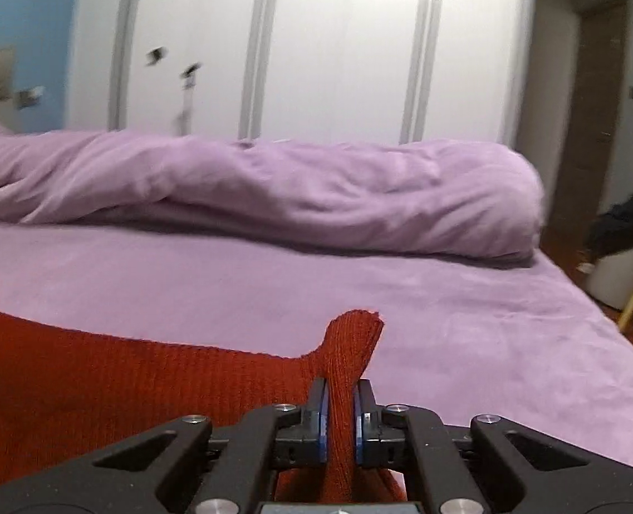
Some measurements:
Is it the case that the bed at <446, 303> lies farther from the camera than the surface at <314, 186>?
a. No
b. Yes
a
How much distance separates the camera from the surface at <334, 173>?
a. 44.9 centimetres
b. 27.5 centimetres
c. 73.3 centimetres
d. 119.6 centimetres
c
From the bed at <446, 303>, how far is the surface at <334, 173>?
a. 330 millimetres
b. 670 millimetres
a
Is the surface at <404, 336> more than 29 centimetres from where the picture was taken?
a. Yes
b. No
a
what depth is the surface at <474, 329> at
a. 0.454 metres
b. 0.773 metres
a
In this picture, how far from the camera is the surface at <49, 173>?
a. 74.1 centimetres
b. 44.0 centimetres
a
